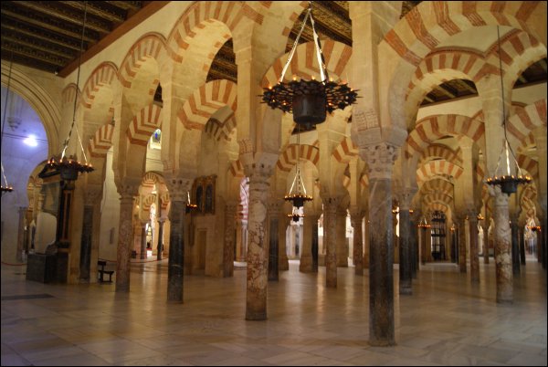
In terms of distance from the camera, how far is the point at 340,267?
1580 centimetres

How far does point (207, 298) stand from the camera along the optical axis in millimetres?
7152

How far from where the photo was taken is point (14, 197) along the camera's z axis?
33.6 ft

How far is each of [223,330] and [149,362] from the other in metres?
1.30

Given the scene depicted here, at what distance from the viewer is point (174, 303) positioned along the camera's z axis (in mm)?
6406

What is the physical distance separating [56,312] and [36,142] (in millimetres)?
7589

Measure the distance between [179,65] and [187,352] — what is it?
15.3 ft

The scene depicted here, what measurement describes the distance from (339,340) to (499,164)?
4.52 metres

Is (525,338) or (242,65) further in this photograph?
(242,65)

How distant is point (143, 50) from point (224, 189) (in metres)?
5.23

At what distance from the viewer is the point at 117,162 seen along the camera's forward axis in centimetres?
809

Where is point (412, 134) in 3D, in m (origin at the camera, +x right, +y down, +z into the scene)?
(2.90, -1.03, 9.19)

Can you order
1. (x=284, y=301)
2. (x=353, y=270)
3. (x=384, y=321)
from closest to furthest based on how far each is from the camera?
(x=384, y=321), (x=284, y=301), (x=353, y=270)

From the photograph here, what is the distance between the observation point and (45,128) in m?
10.1

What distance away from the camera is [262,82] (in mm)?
5707

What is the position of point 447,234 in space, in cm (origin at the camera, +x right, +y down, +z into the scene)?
(971, 284, 2456)

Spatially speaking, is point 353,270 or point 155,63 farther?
point 353,270

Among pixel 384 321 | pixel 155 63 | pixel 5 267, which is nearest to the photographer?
pixel 5 267

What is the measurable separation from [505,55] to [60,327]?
7.39 metres

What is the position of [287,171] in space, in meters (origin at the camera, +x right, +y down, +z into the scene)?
(0.36, -0.34, 12.05)

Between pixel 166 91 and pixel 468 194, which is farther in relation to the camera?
pixel 468 194

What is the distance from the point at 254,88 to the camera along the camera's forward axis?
561cm

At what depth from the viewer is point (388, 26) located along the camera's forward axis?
475 centimetres
